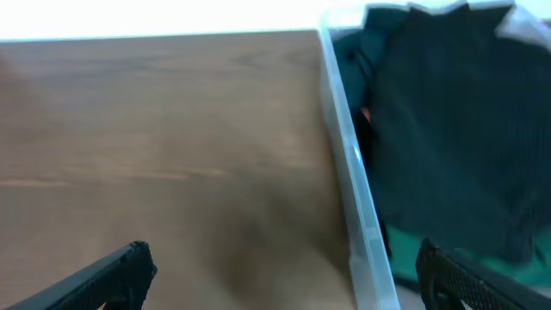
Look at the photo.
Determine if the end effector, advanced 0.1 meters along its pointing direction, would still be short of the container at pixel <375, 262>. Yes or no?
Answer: No
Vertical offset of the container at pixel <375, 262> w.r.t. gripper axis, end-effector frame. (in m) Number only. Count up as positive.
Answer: -0.06
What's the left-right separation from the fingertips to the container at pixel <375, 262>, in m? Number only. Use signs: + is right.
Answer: 0.06
